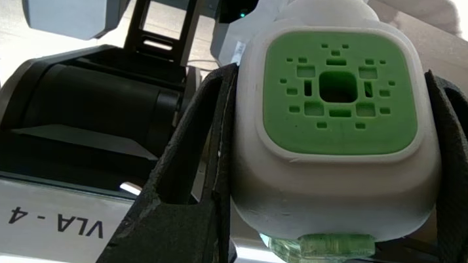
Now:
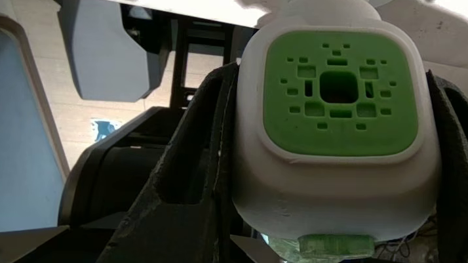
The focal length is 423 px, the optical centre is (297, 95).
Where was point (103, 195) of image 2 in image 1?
[40, 106]
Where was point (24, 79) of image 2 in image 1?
out of view
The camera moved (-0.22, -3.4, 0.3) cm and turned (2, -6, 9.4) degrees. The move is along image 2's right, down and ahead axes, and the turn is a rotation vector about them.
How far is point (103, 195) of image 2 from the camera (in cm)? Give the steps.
Match in image 1: (40, 106)
Lens distortion: small
With the camera's turn undone = (40, 106) rotated by (-2, 6, -9.4) degrees = (102, 156)
Parallax in y = 156 - 195 = -39 px
Pixels from centre = 156 - 95 = 61 px
Depth = (focal length * move down - pixels from centre * move ahead) / parallax = (423 * (-3.4) - 61 * 0.3) / (-39) = (-1438.2 - 18.3) / (-39) = -1456.5 / (-39) = 37.3 cm
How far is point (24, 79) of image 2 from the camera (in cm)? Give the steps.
Match in image 1: out of view, so can't triangulate
Estimated depth ≈ 117.6 cm
